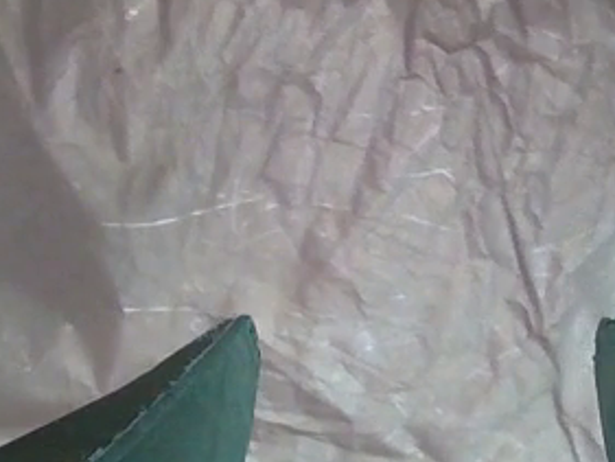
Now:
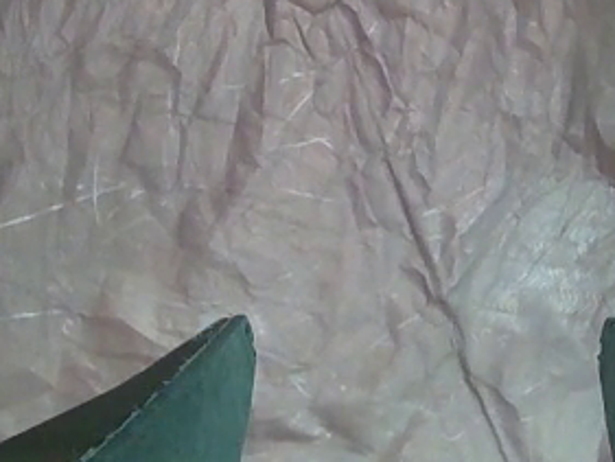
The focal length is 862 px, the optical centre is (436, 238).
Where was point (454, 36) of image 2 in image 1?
[578, 83]
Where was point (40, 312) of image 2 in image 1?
[173, 307]
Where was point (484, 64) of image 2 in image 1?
[604, 112]
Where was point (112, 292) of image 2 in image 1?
[238, 296]
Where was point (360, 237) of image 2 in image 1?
[470, 267]
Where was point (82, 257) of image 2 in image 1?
[216, 260]
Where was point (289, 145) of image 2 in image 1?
[414, 174]
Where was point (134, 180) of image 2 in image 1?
[269, 194]
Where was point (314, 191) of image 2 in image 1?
[431, 219]
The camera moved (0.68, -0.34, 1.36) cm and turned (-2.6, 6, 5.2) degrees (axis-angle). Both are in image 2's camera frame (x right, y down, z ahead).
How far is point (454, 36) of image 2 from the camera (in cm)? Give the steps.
In image 1: (578, 83)
Lens distortion: small
Corrected for the turn = (578, 83) rotated by (2.6, -6, -5.2) degrees = (471, 36)
Shift in x = 471 - 454 = 17 px
Pixels from centre = 471 - 436 = 35 px
Depth = (focal length × move right - pixels from centre × move ahead) / shift = (862 × 0.68 - 35 × 1.36) / 17 = (586.16 - 47.6) / 17 = 538.56 / 17 = 31.7 cm
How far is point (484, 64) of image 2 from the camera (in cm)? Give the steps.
In image 1: (604, 112)
Lens distortion: small
Corrected for the turn = (604, 112) rotated by (2.6, -6, -5.2) degrees = (499, 63)
Shift in x = 499 - 484 = 15 px
Pixels from centre = 499 - 436 = 63 px
Depth = (focal length × move right - pixels from centre × move ahead) / shift = (862 × 0.68 - 63 × 1.36) / 15 = (586.16 - 85.68) / 15 = 500.48 / 15 = 33.4 cm
